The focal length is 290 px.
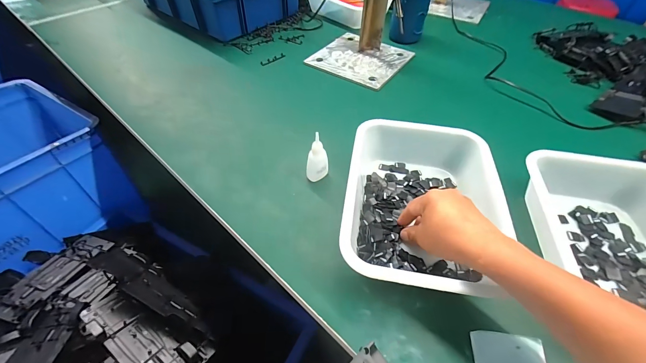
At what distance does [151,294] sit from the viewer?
0.480 m

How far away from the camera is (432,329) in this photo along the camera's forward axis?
30.3 cm

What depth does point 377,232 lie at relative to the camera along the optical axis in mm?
363

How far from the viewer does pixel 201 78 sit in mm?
636

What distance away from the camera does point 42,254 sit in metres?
0.643

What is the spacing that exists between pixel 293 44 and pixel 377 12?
0.221 metres

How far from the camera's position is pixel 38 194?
0.635 meters

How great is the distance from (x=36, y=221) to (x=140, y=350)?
45.5 centimetres

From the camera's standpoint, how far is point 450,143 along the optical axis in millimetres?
427

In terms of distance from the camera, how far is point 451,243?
0.902 feet

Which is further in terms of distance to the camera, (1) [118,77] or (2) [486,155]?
(1) [118,77]

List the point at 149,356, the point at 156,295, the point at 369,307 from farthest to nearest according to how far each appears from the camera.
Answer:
1. the point at 156,295
2. the point at 149,356
3. the point at 369,307

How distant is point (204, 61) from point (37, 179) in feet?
1.449

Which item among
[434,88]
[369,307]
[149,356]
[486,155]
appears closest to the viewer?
[369,307]

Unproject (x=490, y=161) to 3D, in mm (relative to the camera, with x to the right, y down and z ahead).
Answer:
(225, -27, 383)

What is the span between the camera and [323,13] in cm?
83.4

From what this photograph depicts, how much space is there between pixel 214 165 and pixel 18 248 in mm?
566

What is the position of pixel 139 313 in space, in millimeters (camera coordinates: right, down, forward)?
(-312, 224, 485)

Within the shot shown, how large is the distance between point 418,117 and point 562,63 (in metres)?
0.427

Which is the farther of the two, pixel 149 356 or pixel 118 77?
pixel 118 77

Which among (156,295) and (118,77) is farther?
(118,77)

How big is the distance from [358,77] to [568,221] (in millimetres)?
448

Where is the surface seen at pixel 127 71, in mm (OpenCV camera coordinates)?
(-439, -247, 642)
